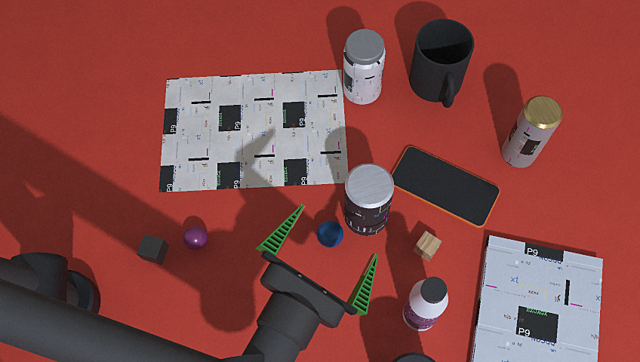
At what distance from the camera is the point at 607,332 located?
836mm

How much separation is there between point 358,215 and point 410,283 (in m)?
0.135

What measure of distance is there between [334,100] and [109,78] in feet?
1.274

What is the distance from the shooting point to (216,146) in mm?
972

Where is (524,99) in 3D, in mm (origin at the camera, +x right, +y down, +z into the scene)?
(335, -134, 991)

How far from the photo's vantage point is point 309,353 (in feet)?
2.745

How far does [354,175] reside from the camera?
81.1 centimetres

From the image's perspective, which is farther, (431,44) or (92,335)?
(431,44)

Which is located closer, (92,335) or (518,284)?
(92,335)

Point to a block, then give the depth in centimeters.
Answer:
(427, 246), 86.5 centimeters

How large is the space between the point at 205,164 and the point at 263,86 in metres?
0.167

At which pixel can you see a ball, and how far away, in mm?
(195, 237), 873 mm

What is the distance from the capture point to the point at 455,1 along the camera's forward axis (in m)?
1.076

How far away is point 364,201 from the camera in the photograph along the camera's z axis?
2.607 feet

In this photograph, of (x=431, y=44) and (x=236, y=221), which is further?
(x=431, y=44)

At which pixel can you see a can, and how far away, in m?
(367, 198), 0.796 m

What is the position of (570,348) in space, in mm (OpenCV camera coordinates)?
(337, 226, 813)

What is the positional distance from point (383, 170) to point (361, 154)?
15.1cm

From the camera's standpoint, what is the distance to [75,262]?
90.0 cm

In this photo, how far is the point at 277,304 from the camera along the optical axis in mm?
647
